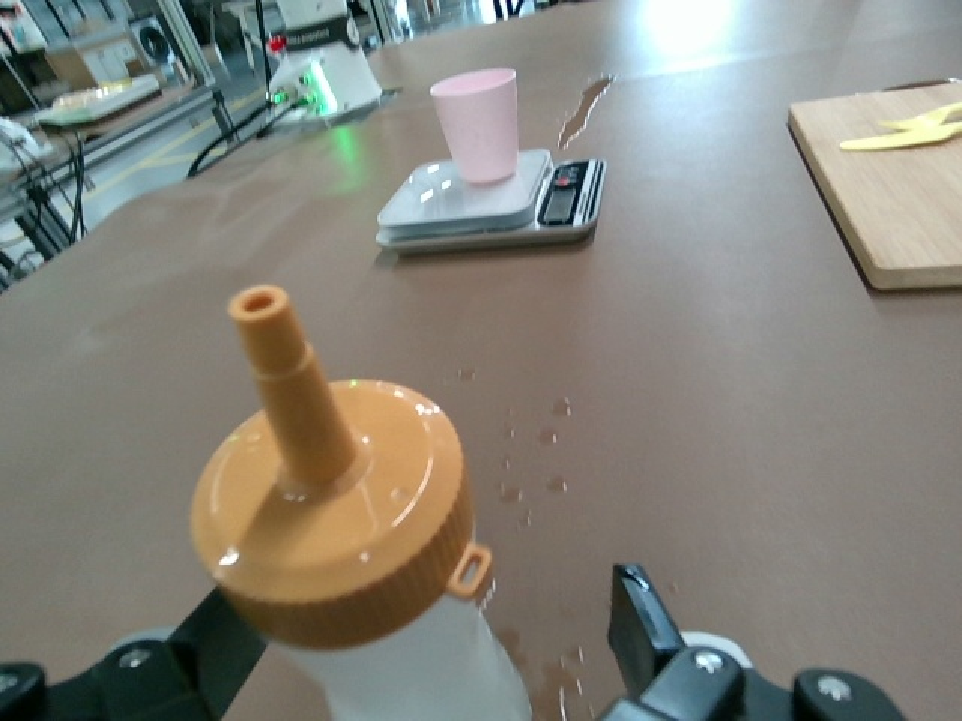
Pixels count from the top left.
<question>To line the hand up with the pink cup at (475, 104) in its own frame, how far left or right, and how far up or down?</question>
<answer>0.7 centimeters right and 23.7 centimeters up</answer>
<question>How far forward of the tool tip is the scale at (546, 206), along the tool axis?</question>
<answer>around 36.9 centimeters</answer>
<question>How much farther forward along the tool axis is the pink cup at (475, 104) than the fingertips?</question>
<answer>around 35.0 centimeters</answer>
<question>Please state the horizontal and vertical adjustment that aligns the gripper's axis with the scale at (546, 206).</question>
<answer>6.9 centimeters right and 15.6 centimeters up</answer>
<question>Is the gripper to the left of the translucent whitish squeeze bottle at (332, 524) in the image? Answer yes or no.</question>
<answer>no</answer>
